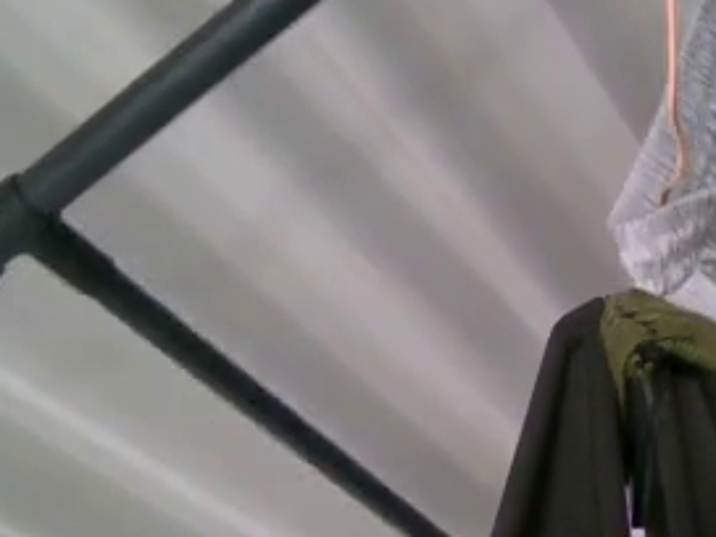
Input: I want to know how far point (393,64) is from the camera. (Unit: mm) A rough figure will do. Tell me briefly.
Output: Approximately 1068 mm.
Input: Can you tell if point (290,256) is more than 2100 mm away from the camera? (Y/N)
Output: N
Input: Check whether the distance from the camera to point (543,172) exceeds 570 mm. (Y/N)
Output: Y
Input: How far away does point (590,246) sit from the point where this was shot, in mm? A rough figure will do. Tell me briefly.
Output: Looks like 1220 mm.
Input: How far does the camera sit from point (93,396), in mm? A rough figure will do. Tell me briefly.
Output: Roughly 1218 mm.
Input: Determine the distance from point (543,172) to point (335,51). (Unit: mm) A rough figure will do. Tell me briefly.
Output: ~316 mm
